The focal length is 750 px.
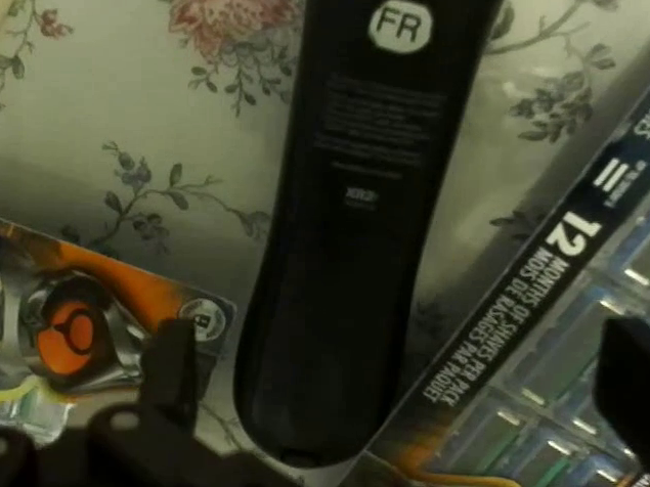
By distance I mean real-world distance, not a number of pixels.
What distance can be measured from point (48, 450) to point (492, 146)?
15.5cm

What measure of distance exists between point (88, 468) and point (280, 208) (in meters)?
0.114

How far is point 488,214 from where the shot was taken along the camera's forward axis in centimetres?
23.2

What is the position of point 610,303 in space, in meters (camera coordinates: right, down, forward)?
(0.080, 0.017, 0.220)

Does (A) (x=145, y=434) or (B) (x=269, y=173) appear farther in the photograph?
(B) (x=269, y=173)

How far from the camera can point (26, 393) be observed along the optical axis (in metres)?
0.235

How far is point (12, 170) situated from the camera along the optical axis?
0.770ft

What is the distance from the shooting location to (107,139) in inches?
9.03

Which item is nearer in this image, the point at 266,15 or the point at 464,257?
the point at 266,15

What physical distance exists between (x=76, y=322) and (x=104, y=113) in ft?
0.214

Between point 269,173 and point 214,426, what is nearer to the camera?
point 269,173

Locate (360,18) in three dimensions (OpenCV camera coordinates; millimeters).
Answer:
(8, -54, 182)

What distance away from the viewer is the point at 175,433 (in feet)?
0.361

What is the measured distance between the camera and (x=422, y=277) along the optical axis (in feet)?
0.793

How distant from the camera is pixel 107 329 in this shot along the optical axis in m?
0.226

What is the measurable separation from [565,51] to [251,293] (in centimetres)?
11.9

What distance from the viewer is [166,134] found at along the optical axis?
22.8cm

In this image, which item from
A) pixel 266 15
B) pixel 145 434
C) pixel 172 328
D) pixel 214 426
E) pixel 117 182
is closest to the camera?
pixel 145 434

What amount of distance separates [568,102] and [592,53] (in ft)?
0.046

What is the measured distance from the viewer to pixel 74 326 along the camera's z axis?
0.226 m

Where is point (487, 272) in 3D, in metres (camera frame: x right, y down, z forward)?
(0.050, 0.009, 0.239)

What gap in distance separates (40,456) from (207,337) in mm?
118

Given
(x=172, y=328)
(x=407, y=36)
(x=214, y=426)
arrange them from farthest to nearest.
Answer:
(x=214, y=426) → (x=407, y=36) → (x=172, y=328)
